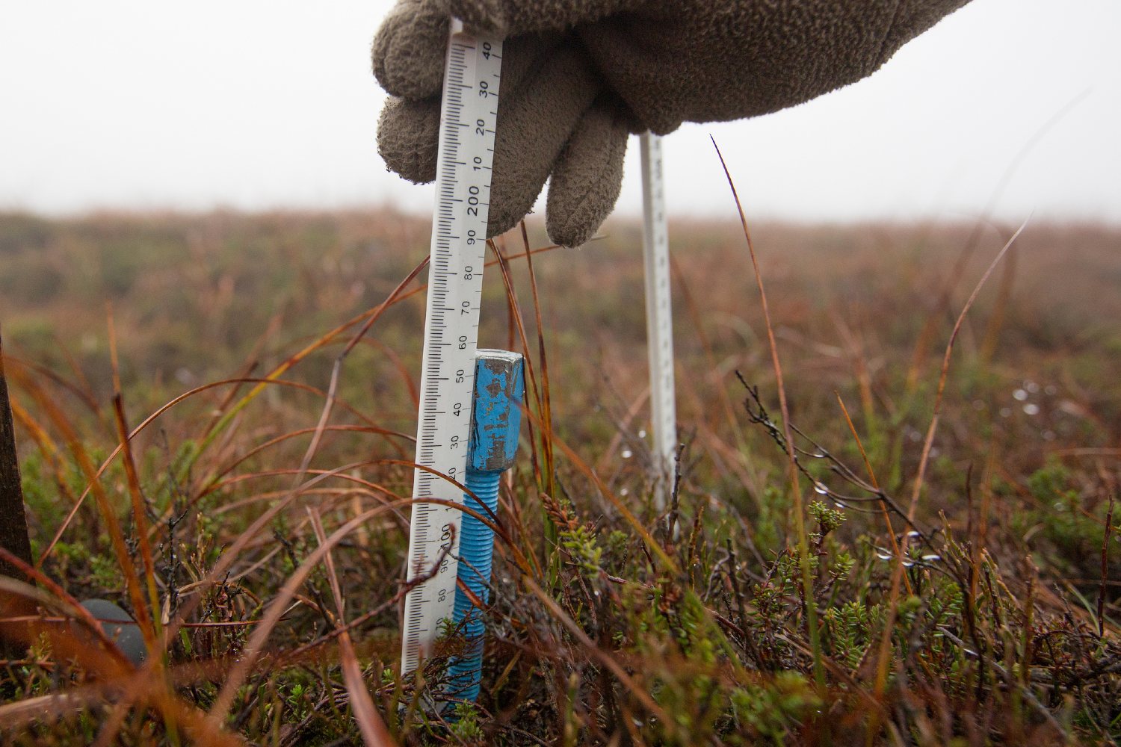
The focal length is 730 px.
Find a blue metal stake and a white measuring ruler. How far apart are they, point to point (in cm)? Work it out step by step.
Blue metal stake: pixel (482, 484), depth ≈ 23.0 cm
White measuring ruler: pixel (451, 329), depth ≈ 20.8 cm
Offset across the image ≈ 4.8 cm
Depth offset = 23.0 − 20.8 = 2.2 cm
Distance = √(offset across the image² + depth offset²) = √(4.8² + 2.2²) = 5.3 cm
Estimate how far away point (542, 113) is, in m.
0.221
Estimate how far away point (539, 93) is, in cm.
22.3
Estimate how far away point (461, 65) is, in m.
0.197
